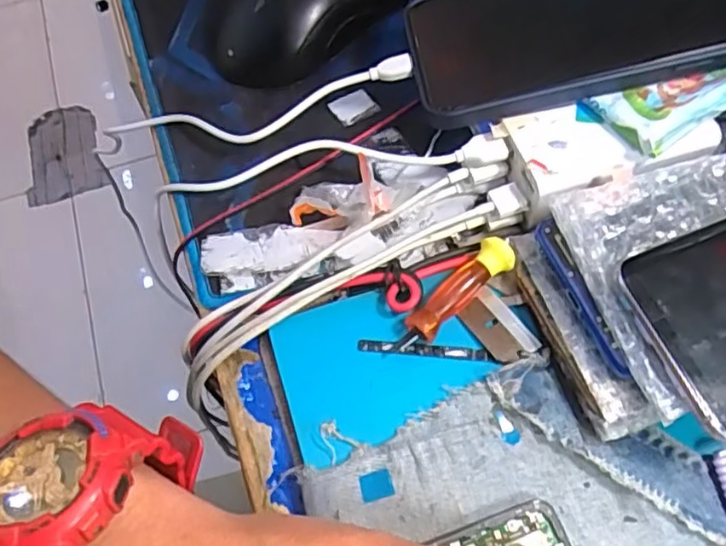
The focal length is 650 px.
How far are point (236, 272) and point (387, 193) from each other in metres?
0.078

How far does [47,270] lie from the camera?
1.430m

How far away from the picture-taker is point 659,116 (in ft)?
0.902

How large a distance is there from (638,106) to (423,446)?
17.1cm

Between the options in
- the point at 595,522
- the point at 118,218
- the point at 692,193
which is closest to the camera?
the point at 595,522

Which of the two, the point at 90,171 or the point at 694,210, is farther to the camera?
the point at 90,171

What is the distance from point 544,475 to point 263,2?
0.274 meters

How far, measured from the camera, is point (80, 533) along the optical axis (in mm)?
182

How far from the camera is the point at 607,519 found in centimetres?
24.1

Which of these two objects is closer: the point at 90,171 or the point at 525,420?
the point at 525,420

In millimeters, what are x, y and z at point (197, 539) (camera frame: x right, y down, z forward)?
(-50, 80, 195)

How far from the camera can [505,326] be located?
0.278 metres

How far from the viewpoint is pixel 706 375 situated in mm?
222

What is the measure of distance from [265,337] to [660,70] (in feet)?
0.675

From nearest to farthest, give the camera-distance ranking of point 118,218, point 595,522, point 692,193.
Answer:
1. point 595,522
2. point 692,193
3. point 118,218

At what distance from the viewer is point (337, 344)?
28.0cm

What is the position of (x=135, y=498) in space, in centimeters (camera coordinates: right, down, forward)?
(-7.0, 6.9, 19.9)

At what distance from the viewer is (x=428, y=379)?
26.9 centimetres

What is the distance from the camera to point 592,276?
25.1cm

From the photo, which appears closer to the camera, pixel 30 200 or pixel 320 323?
pixel 320 323

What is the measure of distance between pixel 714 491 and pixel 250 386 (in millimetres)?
185

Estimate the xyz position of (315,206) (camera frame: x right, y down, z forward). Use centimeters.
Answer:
(-2.2, -3.1, 30.4)

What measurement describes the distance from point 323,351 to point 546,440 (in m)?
0.097
